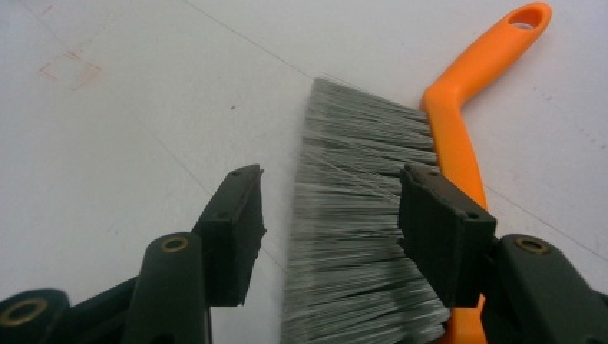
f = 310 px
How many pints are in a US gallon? Eight pints
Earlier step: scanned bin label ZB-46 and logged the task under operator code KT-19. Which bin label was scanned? The scanned bin label was ZB-46.
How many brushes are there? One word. One
Give me the direct distance from the spot at column 409, row 214 to the brush near column 373, row 237. about 5.1 cm
How much distance separates the camera from the brush near column 373, row 237? about 14.0 cm
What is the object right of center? A brush with an orange handle
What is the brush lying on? A white surface
